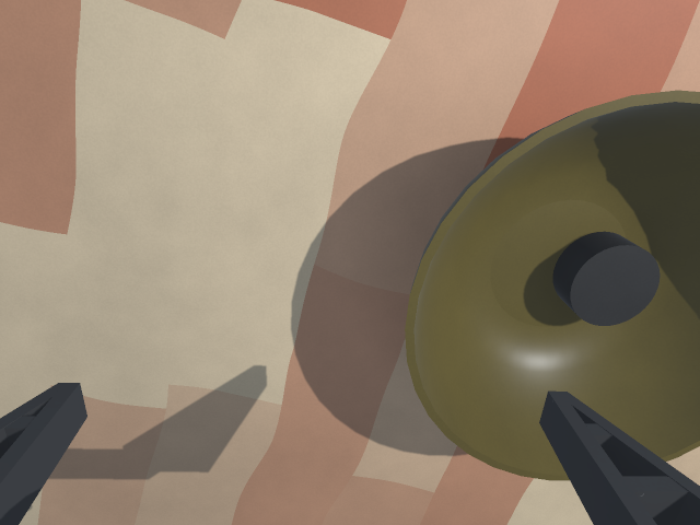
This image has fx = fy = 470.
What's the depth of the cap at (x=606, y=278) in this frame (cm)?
Roughly 18cm from the viewpoint.

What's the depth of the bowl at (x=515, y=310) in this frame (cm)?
Roughly 21cm from the viewpoint.

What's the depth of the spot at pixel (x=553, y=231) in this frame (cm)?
Roughly 19cm from the viewpoint.

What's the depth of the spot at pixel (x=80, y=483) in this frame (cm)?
Roughly 24cm from the viewpoint.

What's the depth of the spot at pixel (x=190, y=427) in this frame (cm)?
Roughly 23cm from the viewpoint.

